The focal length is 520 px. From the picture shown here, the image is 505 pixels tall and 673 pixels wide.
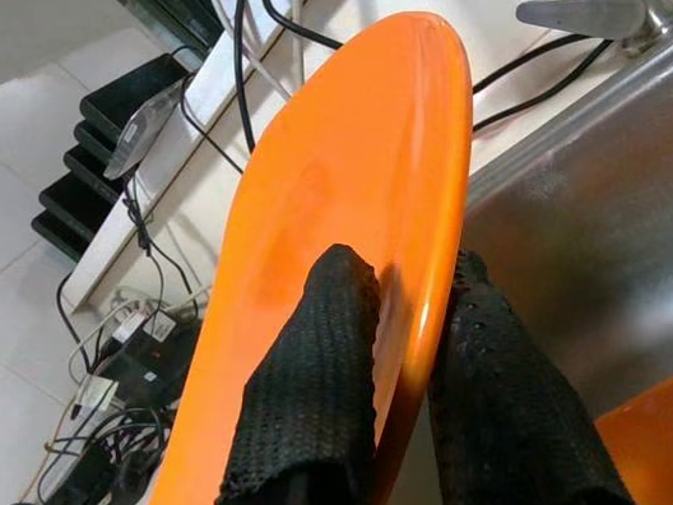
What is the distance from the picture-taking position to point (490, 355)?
2.56 inches

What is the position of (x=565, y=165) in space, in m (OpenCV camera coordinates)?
(0.154, -0.059, 0.333)

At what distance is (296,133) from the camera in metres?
0.217

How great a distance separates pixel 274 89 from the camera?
1.557 ft

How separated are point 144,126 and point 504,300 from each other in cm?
49.6

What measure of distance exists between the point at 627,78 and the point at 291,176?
229 millimetres

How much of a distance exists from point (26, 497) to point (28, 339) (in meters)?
0.236

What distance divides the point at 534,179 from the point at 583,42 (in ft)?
0.370

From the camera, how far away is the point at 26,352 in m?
0.843

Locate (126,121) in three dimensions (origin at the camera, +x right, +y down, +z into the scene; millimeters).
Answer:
(-259, -162, 635)

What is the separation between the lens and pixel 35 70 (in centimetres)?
105.7

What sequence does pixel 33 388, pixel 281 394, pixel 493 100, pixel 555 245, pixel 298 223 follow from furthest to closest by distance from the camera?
pixel 33 388 > pixel 493 100 > pixel 555 245 > pixel 298 223 > pixel 281 394

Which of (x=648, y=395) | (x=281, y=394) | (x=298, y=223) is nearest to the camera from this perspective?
(x=281, y=394)

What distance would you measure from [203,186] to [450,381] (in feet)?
1.884

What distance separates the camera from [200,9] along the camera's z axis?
0.511 m

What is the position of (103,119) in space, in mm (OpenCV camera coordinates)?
(-284, -163, 628)

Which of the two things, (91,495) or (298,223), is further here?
(91,495)

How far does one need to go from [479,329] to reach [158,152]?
1.813 feet

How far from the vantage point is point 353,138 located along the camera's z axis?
17.1 centimetres

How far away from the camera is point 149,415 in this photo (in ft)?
2.231

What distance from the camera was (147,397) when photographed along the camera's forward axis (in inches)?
28.50

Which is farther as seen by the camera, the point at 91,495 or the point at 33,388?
the point at 33,388

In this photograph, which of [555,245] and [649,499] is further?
[555,245]
